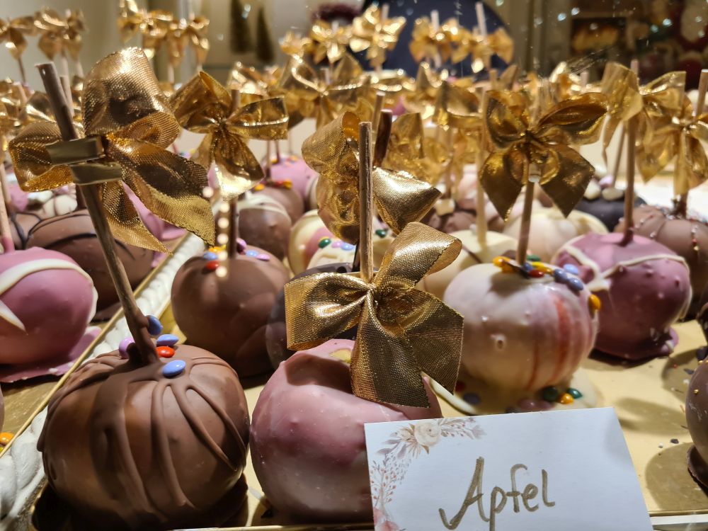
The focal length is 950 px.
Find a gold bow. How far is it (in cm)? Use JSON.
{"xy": [120, 153], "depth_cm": 31.9}
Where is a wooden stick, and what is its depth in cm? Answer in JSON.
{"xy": [103, 229], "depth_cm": 33.1}
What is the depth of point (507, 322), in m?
0.419
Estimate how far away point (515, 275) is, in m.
0.434
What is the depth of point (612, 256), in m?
0.495
